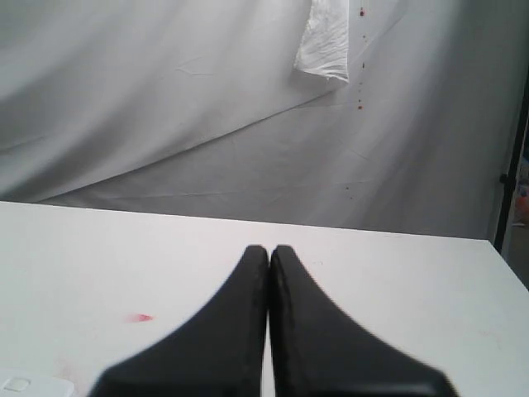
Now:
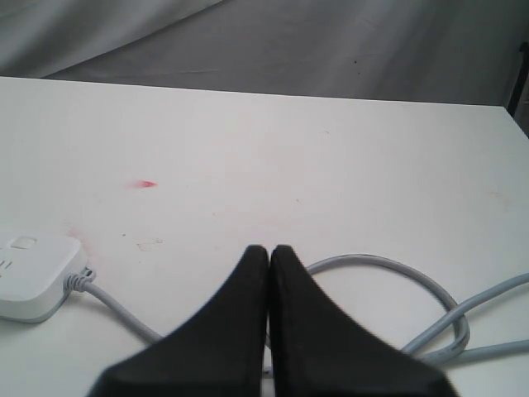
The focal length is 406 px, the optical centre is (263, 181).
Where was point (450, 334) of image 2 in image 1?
out of view
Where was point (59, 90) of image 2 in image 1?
[68, 217]
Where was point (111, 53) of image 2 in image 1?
[119, 177]
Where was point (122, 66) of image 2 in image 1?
[128, 189]
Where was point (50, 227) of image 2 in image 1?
[43, 364]
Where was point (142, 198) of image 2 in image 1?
[138, 333]
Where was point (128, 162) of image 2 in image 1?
[127, 293]
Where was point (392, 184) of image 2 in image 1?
[388, 321]
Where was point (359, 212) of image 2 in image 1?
hidden
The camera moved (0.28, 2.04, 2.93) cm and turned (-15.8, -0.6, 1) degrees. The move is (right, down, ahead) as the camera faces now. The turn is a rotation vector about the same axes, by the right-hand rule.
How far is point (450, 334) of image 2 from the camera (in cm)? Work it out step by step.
Match in image 1: out of view, so can't triangulate
Depth ≈ 30.8 cm
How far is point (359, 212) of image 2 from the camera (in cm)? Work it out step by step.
Match in image 1: hidden, so can't triangulate
Depth ≈ 42.5 cm
